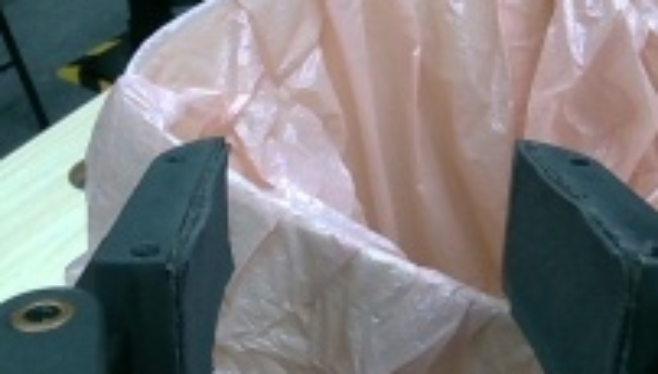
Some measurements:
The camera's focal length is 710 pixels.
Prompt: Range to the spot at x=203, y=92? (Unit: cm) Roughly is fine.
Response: Its depth is about 16 centimeters.

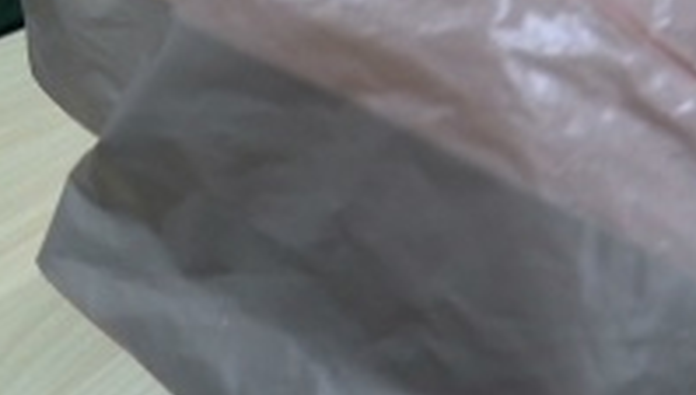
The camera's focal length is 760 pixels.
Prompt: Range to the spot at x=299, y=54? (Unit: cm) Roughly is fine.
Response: Its depth is about 6 centimeters.

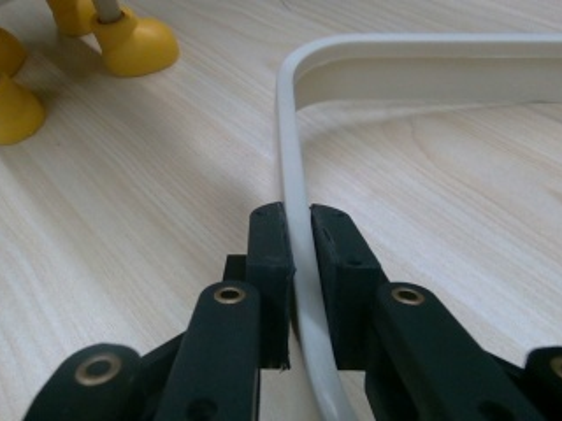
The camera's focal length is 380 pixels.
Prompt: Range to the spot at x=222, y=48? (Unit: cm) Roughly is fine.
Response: Its depth is about 23 centimeters.

